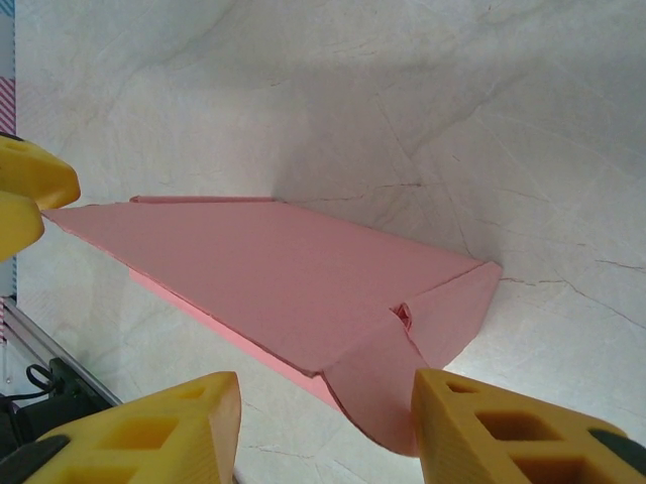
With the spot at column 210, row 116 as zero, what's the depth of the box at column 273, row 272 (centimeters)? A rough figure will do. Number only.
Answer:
-18
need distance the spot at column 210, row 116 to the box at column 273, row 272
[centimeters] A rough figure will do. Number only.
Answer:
22
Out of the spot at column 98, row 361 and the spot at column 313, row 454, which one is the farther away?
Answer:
spot at column 98, row 361
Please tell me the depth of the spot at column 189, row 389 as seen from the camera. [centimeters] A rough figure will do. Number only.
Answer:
8
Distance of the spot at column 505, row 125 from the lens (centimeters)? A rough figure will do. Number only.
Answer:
19
